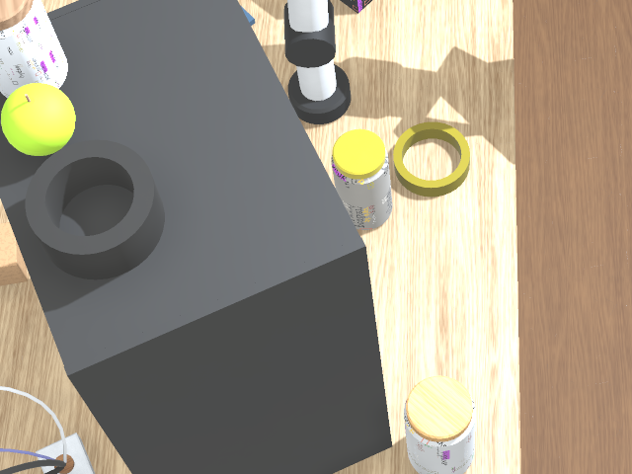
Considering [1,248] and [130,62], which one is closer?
[130,62]

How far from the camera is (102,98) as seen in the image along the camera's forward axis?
129.5 centimetres

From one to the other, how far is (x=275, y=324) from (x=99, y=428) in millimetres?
526

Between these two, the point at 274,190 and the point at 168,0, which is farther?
the point at 168,0

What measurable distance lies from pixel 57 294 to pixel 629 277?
147.7cm

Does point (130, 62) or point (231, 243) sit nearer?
point (231, 243)

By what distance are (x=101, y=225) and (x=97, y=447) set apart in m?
0.534

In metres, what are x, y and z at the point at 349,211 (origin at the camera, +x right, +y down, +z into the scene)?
(0.041, -0.031, 1.756)

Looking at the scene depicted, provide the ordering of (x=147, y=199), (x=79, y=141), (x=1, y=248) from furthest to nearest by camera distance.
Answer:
(x=1, y=248), (x=79, y=141), (x=147, y=199)

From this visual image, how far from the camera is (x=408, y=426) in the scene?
1.535m

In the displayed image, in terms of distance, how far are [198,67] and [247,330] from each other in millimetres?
249

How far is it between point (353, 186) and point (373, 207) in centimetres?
6.3

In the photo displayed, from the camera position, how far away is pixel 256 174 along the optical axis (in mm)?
1243

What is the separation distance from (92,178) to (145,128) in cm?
7.2

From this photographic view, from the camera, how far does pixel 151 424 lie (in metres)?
1.321

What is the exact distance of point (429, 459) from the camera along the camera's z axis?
1568 millimetres

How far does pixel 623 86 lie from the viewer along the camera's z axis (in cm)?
264.9

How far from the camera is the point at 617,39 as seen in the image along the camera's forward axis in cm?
269.7

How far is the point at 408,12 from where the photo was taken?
6.373ft

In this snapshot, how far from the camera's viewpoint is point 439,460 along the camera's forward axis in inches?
61.56

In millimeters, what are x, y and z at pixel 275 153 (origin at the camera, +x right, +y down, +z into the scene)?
(-36, -74, 1251)

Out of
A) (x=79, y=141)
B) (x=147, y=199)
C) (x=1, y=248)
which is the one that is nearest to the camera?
(x=147, y=199)

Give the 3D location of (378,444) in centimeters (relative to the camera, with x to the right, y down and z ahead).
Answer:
(7.2, 24.0, 163.5)
